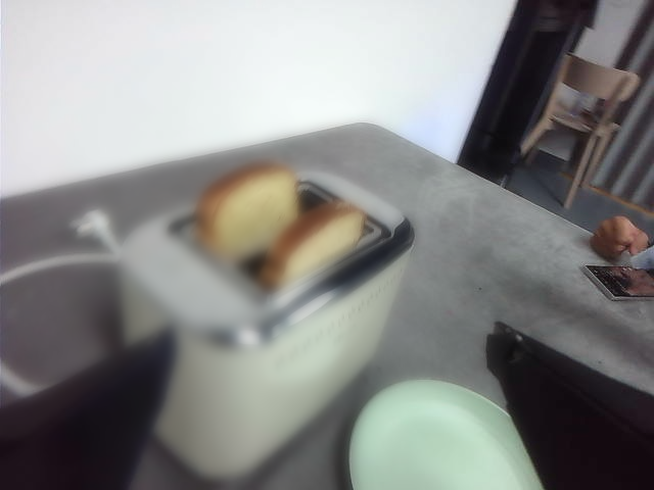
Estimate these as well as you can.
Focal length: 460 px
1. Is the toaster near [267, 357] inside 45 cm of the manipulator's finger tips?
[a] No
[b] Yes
b
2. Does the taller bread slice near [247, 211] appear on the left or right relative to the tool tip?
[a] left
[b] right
a
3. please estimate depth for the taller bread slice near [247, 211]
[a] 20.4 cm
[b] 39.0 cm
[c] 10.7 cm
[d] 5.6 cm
b
